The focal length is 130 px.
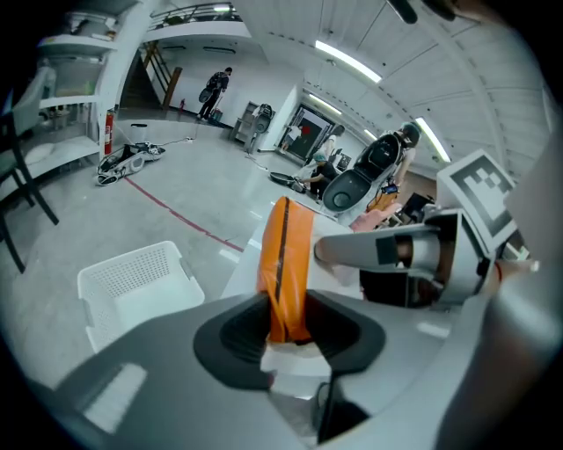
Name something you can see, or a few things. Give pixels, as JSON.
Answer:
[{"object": "orange pack", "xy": [287, 256]}]

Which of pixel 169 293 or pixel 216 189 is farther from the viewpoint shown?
pixel 216 189

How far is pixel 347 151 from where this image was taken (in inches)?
192.40

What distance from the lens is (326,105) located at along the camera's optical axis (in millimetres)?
3350

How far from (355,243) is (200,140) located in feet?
10.322

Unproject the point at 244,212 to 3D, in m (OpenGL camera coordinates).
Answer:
(-0.349, 0.097, -1.094)

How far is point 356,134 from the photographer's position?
4.475m

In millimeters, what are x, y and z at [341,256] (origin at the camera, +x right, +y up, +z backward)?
(49, -28, -108)

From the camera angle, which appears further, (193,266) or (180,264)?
(193,266)

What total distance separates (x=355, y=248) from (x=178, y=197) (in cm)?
113.1

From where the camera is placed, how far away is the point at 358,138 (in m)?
4.537

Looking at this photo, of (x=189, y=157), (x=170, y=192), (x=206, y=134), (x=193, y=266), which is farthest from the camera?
(x=206, y=134)

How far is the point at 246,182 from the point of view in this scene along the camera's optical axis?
1.586 metres

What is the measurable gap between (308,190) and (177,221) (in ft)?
8.008

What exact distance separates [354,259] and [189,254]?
0.739 m

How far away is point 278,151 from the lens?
17.572ft

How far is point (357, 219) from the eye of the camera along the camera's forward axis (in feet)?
4.696

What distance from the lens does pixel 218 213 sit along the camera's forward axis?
3.035 feet
